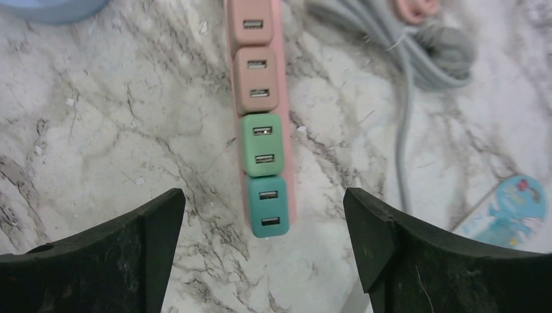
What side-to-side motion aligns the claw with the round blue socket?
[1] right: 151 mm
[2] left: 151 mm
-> [2]
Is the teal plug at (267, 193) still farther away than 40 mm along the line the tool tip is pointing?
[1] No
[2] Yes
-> [1]
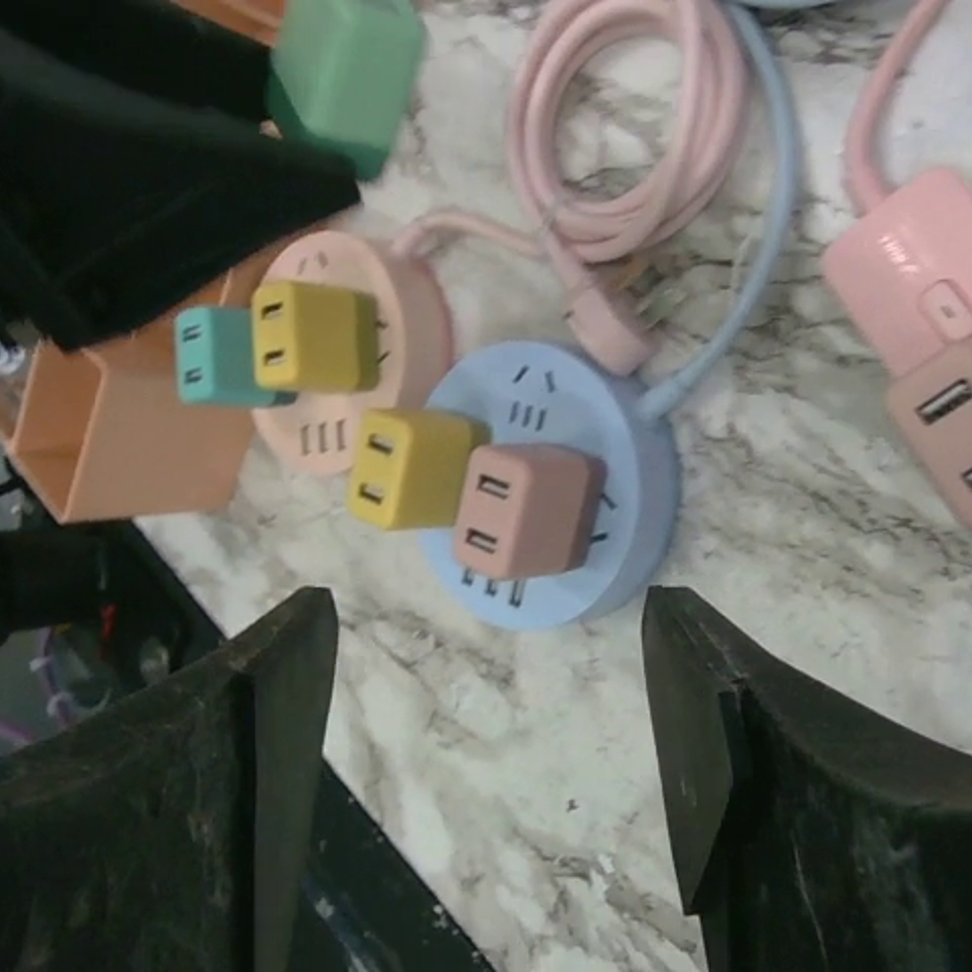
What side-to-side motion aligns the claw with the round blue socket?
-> Right: 5 mm
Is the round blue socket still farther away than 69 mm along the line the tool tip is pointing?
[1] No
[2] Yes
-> [2]
